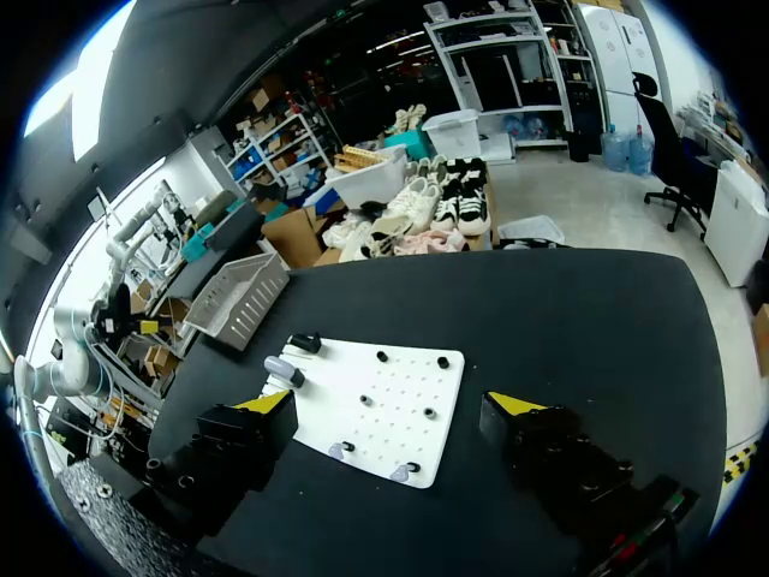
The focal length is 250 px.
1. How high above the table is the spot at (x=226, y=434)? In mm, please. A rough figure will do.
Measured up from the table, the spot at (x=226, y=434) is at 219mm.
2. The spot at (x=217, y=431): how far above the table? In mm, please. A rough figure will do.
The spot at (x=217, y=431) is 221mm above the table.
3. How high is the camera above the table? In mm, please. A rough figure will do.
The camera is 265mm above the table.
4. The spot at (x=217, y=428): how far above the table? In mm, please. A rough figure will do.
The spot at (x=217, y=428) is 222mm above the table.
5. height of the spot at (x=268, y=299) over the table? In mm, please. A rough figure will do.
Measured up from the table, the spot at (x=268, y=299) is at 16mm.
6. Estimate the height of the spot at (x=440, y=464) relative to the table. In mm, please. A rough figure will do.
Measured up from the table, the spot at (x=440, y=464) is at 0mm.
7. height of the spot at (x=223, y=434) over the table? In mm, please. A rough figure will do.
Measured up from the table, the spot at (x=223, y=434) is at 220mm.
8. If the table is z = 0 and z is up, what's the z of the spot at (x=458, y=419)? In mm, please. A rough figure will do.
Measured up from the table, the spot at (x=458, y=419) is at 0mm.
